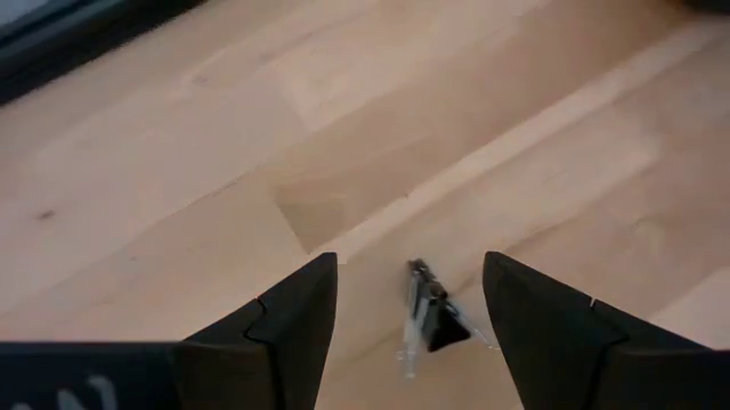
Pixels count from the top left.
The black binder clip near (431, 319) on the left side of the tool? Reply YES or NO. NO
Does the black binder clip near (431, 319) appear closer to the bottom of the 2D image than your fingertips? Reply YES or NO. YES
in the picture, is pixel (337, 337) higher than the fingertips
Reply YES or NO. NO
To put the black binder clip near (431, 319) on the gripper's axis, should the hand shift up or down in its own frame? down
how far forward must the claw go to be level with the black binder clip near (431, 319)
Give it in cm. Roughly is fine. 3 cm
